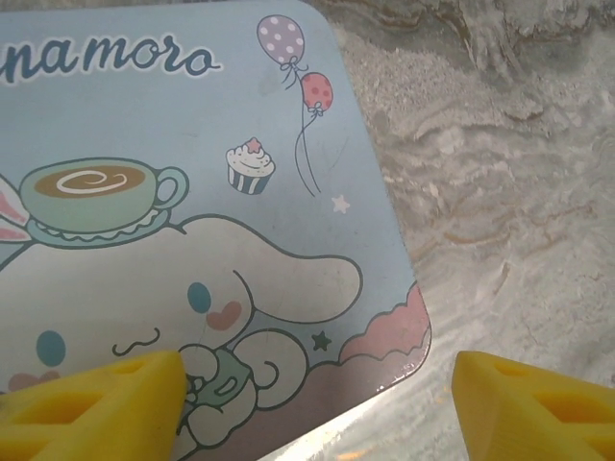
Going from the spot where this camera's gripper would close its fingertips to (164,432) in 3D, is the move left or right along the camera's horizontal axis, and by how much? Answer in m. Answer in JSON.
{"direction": "left", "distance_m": 0.034}

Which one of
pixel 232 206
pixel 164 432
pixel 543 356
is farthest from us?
pixel 543 356

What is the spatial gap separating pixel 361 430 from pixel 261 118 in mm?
159

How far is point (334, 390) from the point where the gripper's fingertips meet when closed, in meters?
0.020

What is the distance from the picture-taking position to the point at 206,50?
109mm

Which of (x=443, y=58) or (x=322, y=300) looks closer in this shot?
(x=322, y=300)

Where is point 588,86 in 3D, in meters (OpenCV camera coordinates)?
(0.219, -0.114, 0.296)

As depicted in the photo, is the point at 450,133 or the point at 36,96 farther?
the point at 450,133

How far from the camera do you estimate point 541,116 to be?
271 mm

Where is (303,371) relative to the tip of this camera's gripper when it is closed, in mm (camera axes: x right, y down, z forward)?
(-4, 4, 13)

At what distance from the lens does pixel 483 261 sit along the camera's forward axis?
0.759 feet

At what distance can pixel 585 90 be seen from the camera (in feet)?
0.963

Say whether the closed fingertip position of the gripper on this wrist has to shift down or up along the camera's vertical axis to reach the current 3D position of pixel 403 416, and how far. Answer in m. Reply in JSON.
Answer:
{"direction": "down", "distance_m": 0.063}

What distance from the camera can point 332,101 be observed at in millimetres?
122

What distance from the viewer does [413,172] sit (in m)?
0.223

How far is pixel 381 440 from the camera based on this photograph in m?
0.191

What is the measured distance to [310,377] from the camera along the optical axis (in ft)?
0.349

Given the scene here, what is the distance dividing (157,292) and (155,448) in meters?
0.035

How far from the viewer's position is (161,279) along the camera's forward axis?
96mm

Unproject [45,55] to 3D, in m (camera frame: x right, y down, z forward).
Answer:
(-0.067, -0.044, 0.094)

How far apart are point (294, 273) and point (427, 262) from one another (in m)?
0.129

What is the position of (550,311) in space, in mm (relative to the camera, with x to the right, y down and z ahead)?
(156, 53, 245)

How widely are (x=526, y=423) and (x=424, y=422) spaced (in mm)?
157

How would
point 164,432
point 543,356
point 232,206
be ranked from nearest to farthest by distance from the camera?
point 164,432 → point 232,206 → point 543,356

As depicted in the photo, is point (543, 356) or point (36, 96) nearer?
point (36, 96)

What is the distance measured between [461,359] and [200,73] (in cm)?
10.3
